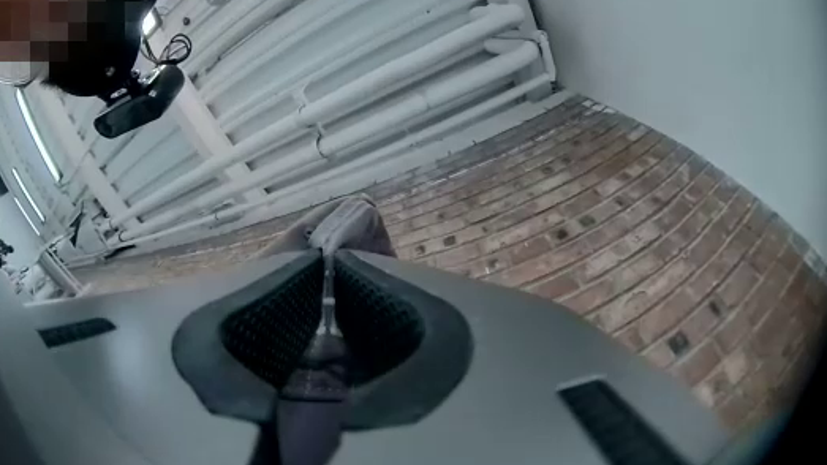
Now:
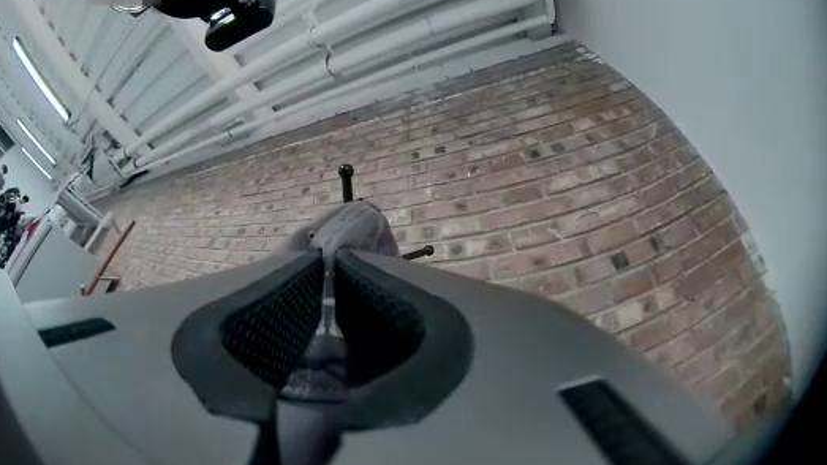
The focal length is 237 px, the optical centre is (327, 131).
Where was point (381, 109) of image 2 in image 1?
[380, 193]
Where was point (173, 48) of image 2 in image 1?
[166, 123]
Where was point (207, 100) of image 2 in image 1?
[197, 178]
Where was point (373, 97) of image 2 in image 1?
[370, 179]
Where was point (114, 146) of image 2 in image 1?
[102, 214]
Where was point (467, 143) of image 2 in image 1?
[481, 229]
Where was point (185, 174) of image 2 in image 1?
[169, 256]
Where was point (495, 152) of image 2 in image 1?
[516, 238]
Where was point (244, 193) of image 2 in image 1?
hidden
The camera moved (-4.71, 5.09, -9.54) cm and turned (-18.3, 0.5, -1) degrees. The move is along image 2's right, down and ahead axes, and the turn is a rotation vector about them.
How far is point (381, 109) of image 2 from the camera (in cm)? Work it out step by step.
Same point in image 1: (380, 193)
Lens distortion: small
With the camera's turn undone = (380, 193) rotated by (18.3, -0.5, 1) degrees = (376, 117)
Disparity in y = 117 - 109 = 8 px, too small to triangulate
Estimated depth ≈ 115.2 cm
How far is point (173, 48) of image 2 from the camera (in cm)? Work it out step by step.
Same point in image 1: (166, 123)
Lens distortion: too large to triangulate
Estimated depth ≈ 167.2 cm
